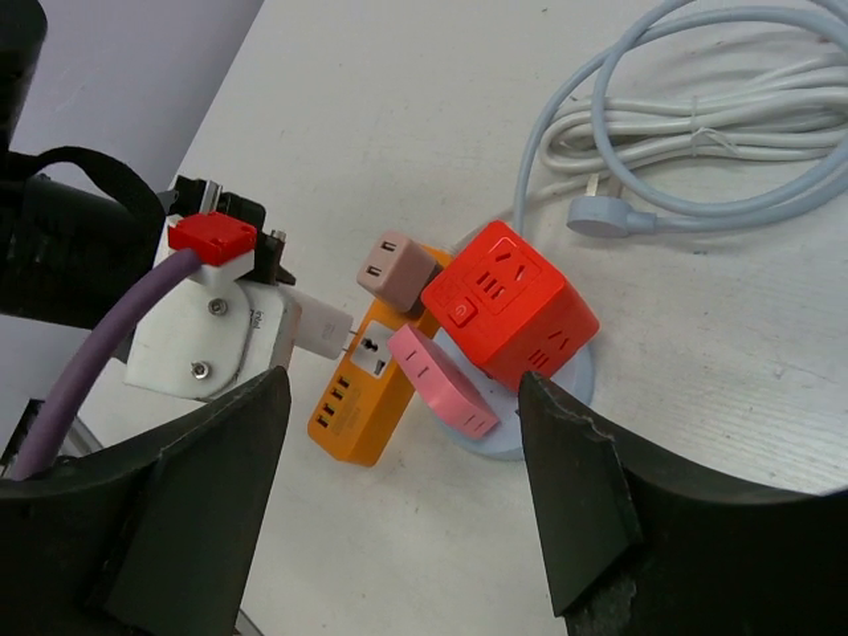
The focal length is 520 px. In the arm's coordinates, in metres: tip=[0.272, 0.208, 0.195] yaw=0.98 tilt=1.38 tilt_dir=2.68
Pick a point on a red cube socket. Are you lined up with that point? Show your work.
Red cube socket: pixel (510, 310)
Where the gripper would land, going straight down: (594, 477)
Error right in the image: about -0.003 m
Error up in the image: about 0.063 m
Image right, in the arm's axes = (cos(yaw), sin(yaw)) = (cos(0.98), sin(0.98)) = (0.557, 0.830)
Image up, in the arm's axes = (-sin(yaw), cos(yaw)) = (-0.830, 0.557)
Move = error right * image right + error up * image up = -0.003 * (0.557, 0.830) + 0.063 * (-0.830, 0.557) = (-0.054, 0.033) m
Goal = tip + move = (0.272, 0.208) + (-0.054, 0.033) = (0.218, 0.241) m
Length of the move = sqrt((-0.054)^2 + 0.033^2) = 0.063 m
Lined up (within 0.02 m)? 0.063 >= 0.02, so no
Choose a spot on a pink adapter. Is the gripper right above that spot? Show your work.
Pink adapter: pixel (437, 378)
Where the gripper would land, going straight down: (594, 477)
Error right in the image: about -0.044 m
Error up in the image: about 0.039 m
Image right, in the arm's axes = (cos(yaw), sin(yaw)) = (cos(0.98), sin(0.98)) = (0.557, 0.830)
Image up, in the arm's axes = (-sin(yaw), cos(yaw)) = (-0.830, 0.557)
Move = error right * image right + error up * image up = -0.044 * (0.557, 0.830) + 0.039 * (-0.830, 0.557) = (-0.057, -0.015) m
Goal = tip + move = (0.272, 0.208) + (-0.057, -0.015) = (0.215, 0.193) m
Length of the move = sqrt((-0.057)^2 + (-0.015)^2) = 0.059 m
Lined up (within 0.02 m)? 0.059 >= 0.02, so no
